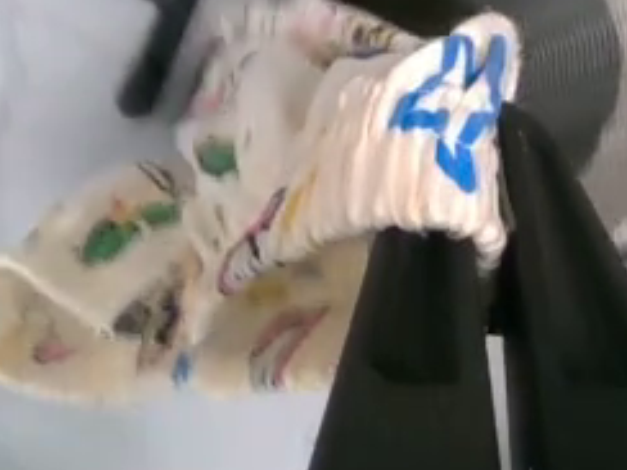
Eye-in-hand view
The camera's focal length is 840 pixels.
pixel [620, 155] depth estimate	0.759 metres.
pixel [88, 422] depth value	0.887 metres.
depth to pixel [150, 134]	0.929 metres.
